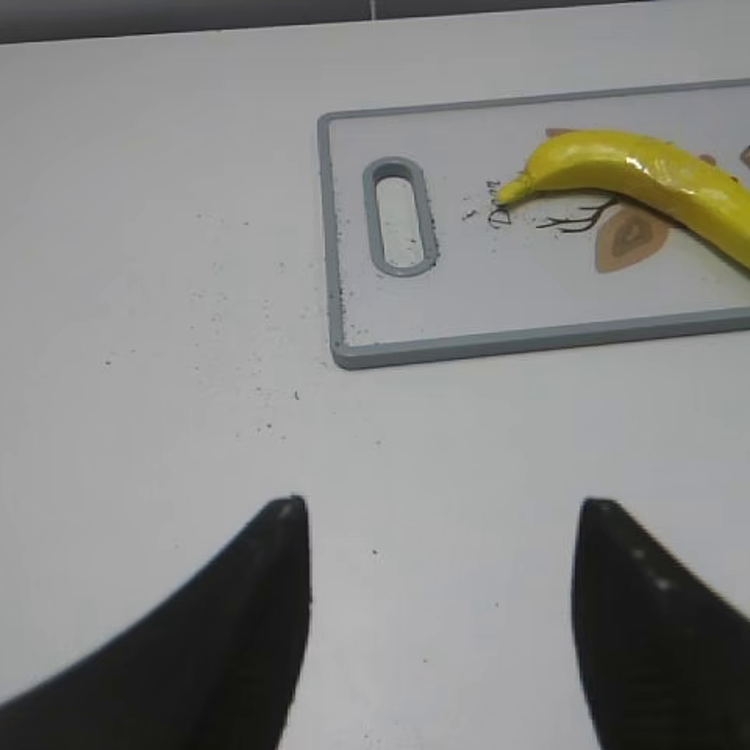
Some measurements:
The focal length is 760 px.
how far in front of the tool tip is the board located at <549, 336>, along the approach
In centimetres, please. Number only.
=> 29.5
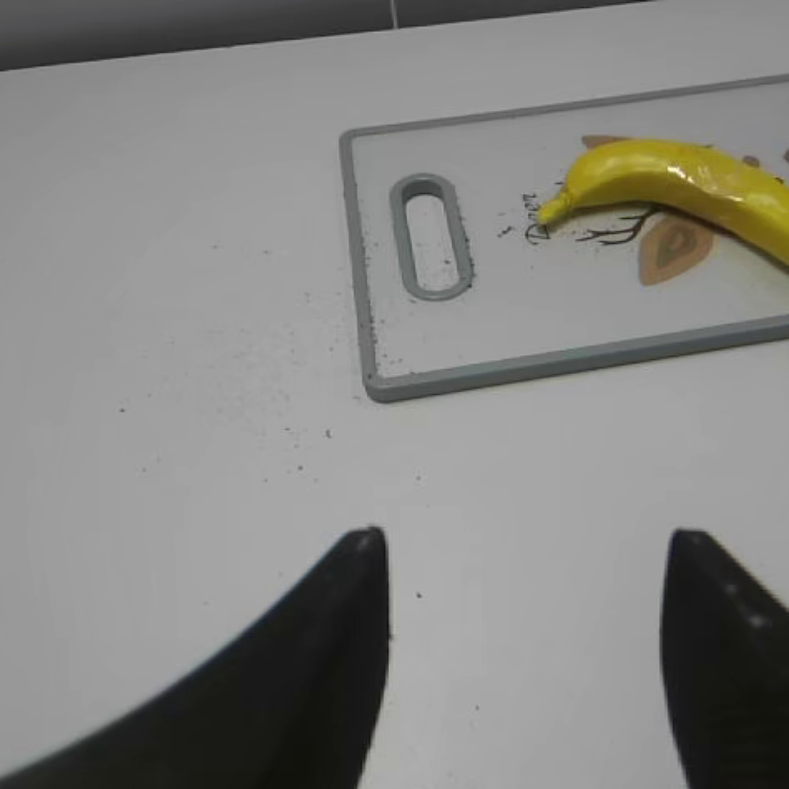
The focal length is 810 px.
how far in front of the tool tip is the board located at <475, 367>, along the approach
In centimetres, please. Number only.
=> 29.2
